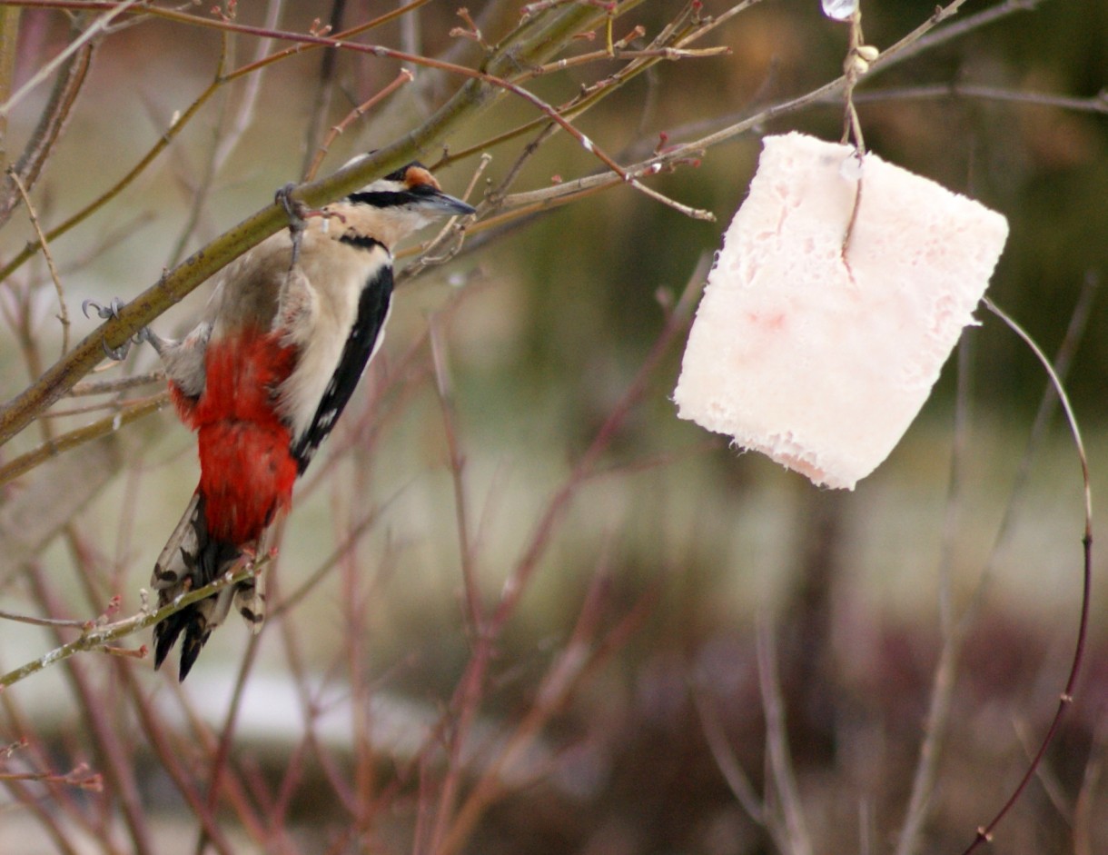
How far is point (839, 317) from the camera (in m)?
5.907
